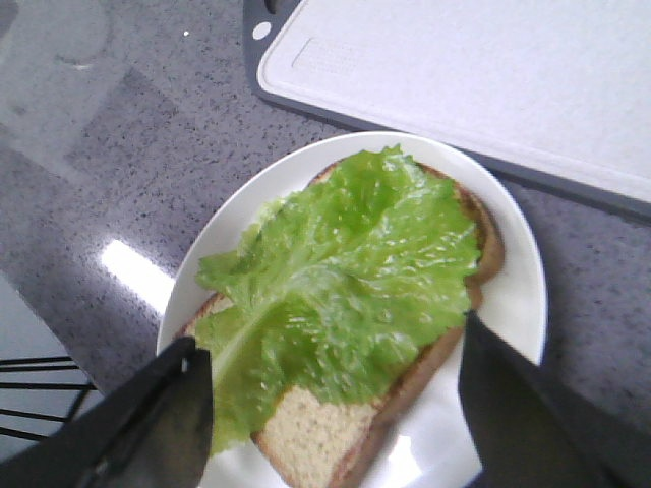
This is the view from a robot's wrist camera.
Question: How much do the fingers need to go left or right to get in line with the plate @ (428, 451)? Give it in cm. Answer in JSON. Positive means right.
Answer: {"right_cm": 3.6}

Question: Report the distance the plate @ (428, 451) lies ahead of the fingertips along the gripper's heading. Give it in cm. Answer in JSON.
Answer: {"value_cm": 4.9}

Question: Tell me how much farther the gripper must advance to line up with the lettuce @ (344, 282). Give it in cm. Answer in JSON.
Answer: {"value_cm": 8.4}

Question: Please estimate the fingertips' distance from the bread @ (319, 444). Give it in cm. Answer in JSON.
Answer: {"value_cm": 9.0}

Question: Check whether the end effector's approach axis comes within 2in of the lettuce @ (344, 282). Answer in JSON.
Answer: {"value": true}

